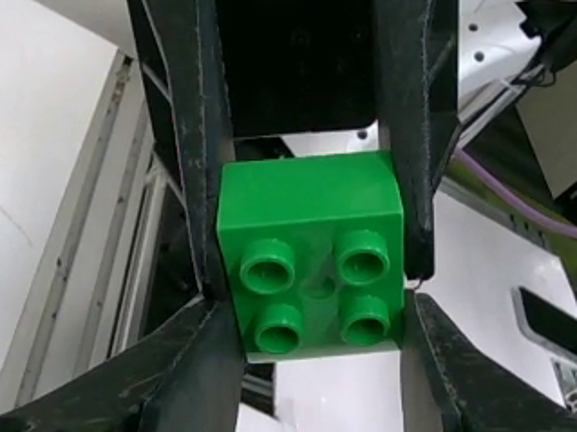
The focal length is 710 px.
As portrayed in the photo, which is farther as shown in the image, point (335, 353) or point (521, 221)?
point (521, 221)

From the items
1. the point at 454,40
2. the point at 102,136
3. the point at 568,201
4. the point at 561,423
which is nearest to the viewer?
the point at 561,423

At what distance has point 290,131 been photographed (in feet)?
0.654

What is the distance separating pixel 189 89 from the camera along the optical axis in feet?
0.442

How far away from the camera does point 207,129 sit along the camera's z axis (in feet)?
0.434

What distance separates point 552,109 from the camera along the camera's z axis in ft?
12.415

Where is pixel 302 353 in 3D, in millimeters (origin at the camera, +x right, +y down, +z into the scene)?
(3, 26, 134)

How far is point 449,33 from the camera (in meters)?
0.177

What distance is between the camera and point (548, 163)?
369.6cm

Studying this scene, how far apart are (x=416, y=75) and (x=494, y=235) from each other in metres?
0.825

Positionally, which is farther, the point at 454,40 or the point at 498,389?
the point at 454,40

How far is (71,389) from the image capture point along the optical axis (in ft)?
0.301

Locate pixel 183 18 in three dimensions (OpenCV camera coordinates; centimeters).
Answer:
(-2.0, -3.8, 14.0)

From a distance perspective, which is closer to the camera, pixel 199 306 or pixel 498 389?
pixel 498 389

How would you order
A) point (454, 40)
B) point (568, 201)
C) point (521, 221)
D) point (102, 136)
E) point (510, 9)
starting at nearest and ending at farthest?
point (454, 40)
point (510, 9)
point (102, 136)
point (521, 221)
point (568, 201)

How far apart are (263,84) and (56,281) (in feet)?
1.197

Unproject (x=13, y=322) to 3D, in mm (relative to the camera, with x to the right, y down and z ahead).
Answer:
(-175, 68, 468)

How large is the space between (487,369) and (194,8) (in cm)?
8.9

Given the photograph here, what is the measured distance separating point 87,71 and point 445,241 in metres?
0.440

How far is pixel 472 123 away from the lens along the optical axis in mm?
767

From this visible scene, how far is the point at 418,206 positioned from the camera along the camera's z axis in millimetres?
125

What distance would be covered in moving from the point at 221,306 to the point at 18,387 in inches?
14.25

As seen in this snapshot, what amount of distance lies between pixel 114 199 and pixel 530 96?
3725 mm
